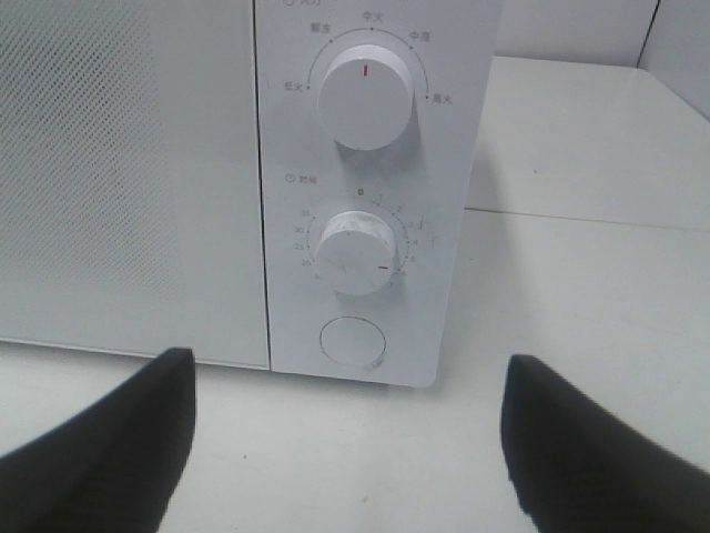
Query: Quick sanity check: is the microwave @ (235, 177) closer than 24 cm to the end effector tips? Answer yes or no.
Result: yes
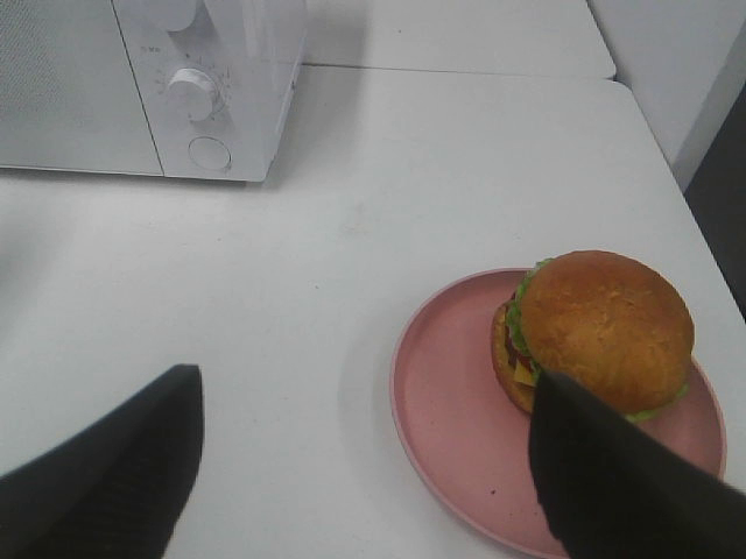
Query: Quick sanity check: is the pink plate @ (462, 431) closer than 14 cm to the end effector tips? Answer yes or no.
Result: no
